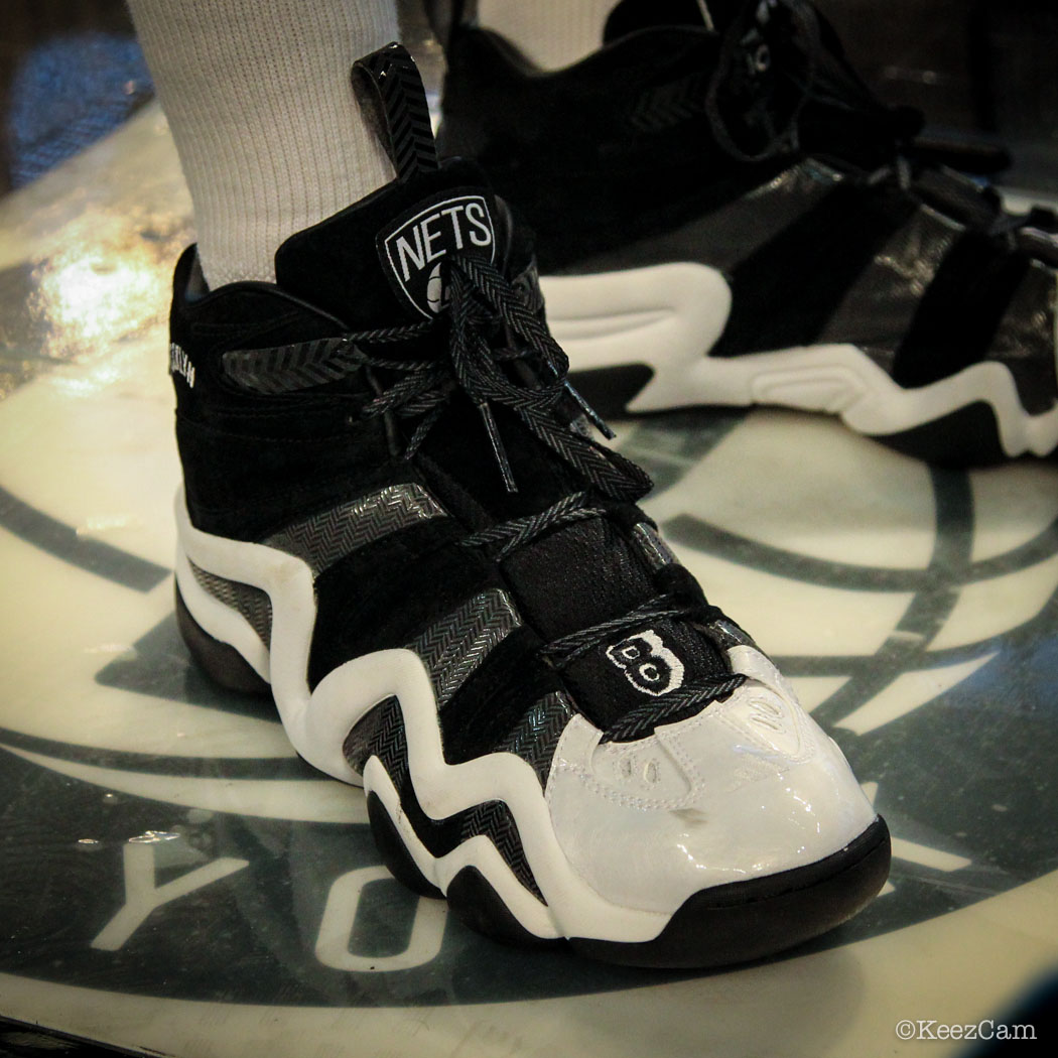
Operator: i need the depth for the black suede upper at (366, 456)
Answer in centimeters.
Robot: around 69.1 cm
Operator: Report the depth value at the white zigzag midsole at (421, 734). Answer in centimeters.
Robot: around 65.2 cm
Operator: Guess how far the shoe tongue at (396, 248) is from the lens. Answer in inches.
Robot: around 26.1 in
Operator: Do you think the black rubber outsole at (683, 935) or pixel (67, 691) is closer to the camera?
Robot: the black rubber outsole at (683, 935)
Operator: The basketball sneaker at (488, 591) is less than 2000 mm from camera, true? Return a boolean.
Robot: true
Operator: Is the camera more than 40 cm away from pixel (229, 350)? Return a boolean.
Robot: true
